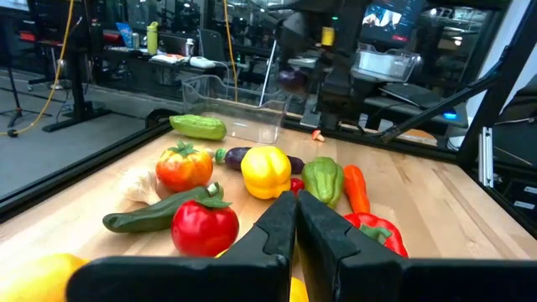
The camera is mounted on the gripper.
Q: Which edge should a side-to-side scan start from, right or left, if the dark eggplant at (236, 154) is meant to come after the red pepper at (377, 227)?
A: right
Q: Answer false or true: the tomato at (185, 163) is to the right of the red pepper at (377, 227).
A: false
Q: Which half of the photo could be discarded by mistake without losing the tomato at (185, 163), right or left?
A: right
Q: In an image editor, if I drag the dark eggplant horizontally until it overlaps the gripper, which direction, right or left, do I drag?
A: right
